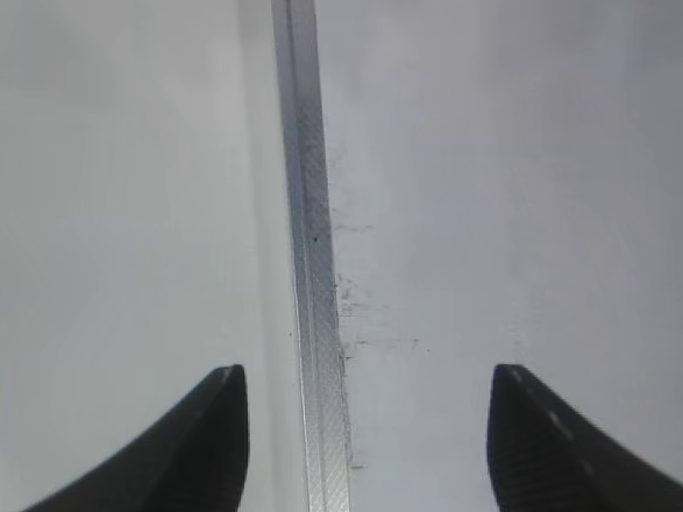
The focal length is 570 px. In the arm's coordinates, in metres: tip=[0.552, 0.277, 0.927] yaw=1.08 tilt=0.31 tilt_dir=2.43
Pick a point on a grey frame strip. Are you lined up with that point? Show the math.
Grey frame strip: pixel (294, 23)
Spot straight below the gripper: (344, 312)
Offset right in the image: about -0.021 m
Offset up in the image: about 0.120 m
Image right, in the arm's axes = (cos(yaw), sin(yaw)) = (cos(1.08), sin(1.08)) = (0.471, 0.882)
Image up, in the arm's axes = (-sin(yaw), cos(yaw)) = (-0.882, 0.471)
Move = offset right * image right + offset up * image up = -0.021 * (0.471, 0.882) + 0.120 * (-0.882, 0.471) = (-0.116, 0.038) m
Target = tip + move = (0.552, 0.277) + (-0.116, 0.038) = (0.436, 0.315) m
Distance to move = sqrt((-0.116)^2 + 0.038^2) = 0.122 m
Lined up (within 0.02 m)? 0.122 >= 0.02, so no
